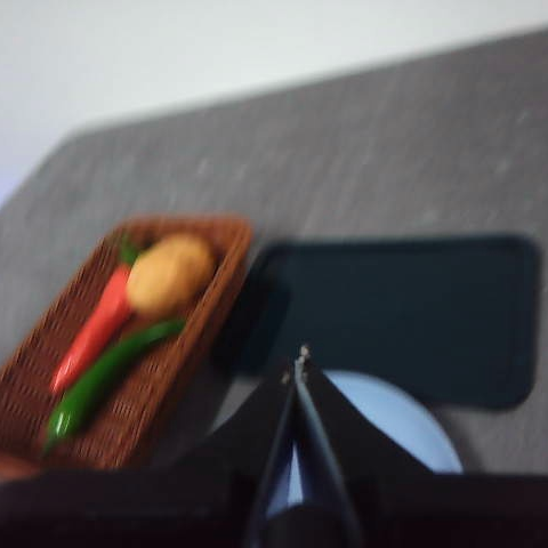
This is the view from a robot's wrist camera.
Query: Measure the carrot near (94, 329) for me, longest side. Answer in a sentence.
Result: The real-world length of the carrot near (94, 329) comes to approximately 11.1 cm.
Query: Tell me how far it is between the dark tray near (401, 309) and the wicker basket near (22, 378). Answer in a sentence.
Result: The Euclidean distance from the dark tray near (401, 309) to the wicker basket near (22, 378) measures 35.5 cm.
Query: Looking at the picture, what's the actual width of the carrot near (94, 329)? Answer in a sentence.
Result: Width-wise, the carrot near (94, 329) comes in at 2.9 cm.
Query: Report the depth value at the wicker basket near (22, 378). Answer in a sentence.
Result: The range from the camera to the wicker basket near (22, 378) is 48.5 cm.
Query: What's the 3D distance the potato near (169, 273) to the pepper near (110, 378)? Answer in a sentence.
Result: The 3D distance between the potato near (169, 273) and the pepper near (110, 378) comes to 10.9 cm.
